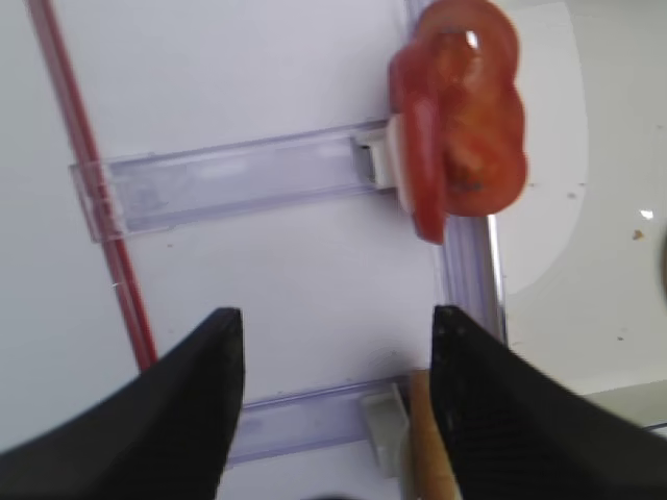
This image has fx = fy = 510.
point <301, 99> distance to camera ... 24cm
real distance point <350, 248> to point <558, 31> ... 14cm
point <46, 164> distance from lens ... 24cm
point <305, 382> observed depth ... 28cm
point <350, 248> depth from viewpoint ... 27cm
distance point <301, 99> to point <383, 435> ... 17cm
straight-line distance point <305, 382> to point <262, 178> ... 12cm
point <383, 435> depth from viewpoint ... 25cm
